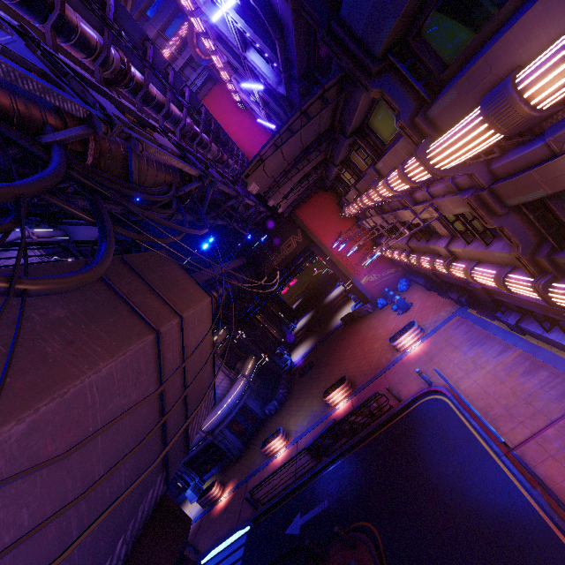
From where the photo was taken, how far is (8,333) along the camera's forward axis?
15.5 ft

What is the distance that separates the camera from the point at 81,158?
5.53 m

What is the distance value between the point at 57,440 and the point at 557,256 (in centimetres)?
1103

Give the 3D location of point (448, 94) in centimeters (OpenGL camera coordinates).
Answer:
(347, 393, -591)

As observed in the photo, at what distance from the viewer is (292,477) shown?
17188mm

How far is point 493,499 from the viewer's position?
8.99 meters

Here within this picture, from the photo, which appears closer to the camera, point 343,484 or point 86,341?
point 86,341

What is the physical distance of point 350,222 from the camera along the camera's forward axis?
27.0 meters

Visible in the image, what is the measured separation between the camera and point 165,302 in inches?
351

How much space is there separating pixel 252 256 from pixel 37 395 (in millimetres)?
26462

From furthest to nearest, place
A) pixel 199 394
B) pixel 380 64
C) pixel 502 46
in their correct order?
pixel 199 394 → pixel 380 64 → pixel 502 46

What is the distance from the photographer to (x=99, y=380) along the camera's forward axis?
18.0ft

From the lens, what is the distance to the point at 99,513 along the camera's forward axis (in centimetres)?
561

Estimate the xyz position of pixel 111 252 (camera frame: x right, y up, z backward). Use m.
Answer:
(-2.37, 0.41, -3.92)

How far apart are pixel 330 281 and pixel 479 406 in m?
46.4

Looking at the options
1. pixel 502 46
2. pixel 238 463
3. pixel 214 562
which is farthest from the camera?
pixel 238 463

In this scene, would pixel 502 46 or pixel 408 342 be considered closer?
pixel 502 46

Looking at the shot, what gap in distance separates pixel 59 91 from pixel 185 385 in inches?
318

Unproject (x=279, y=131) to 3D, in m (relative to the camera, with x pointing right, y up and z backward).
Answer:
(-0.09, 4.44, -8.28)

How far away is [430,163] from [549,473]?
9.59 metres

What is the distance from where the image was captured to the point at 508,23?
482cm

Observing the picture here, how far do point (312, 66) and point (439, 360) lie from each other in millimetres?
15350

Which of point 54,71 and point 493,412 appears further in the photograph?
point 493,412
